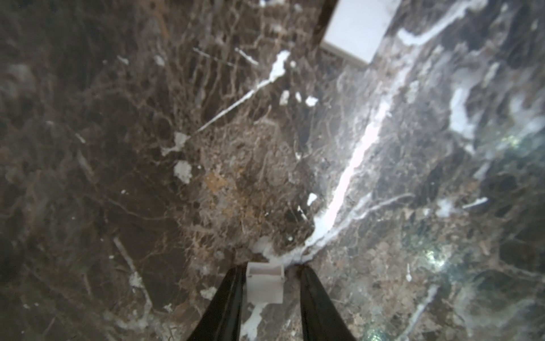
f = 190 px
Measured across, the white cap seen at <265, 284> comes to 19 millimeters.
In this image, the depth of the white cap seen at <265, 284> is roughly 96 millimeters.
